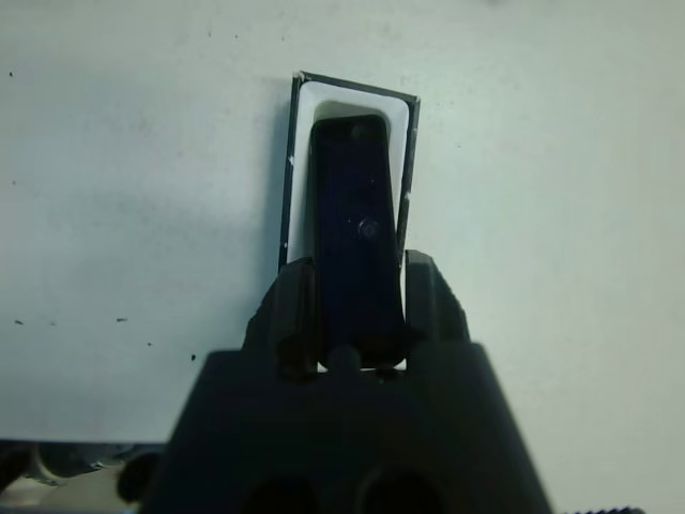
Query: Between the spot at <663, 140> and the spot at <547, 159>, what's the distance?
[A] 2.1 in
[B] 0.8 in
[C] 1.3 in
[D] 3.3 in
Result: D
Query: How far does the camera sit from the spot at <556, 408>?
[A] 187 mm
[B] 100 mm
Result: A
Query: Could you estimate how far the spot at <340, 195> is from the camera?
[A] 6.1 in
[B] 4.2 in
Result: B
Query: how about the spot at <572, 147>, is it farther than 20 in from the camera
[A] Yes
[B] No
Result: B
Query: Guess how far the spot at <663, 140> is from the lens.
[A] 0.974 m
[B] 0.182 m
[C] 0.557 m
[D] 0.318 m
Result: B
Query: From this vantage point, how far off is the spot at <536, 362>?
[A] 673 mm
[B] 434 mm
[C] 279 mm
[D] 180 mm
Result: D
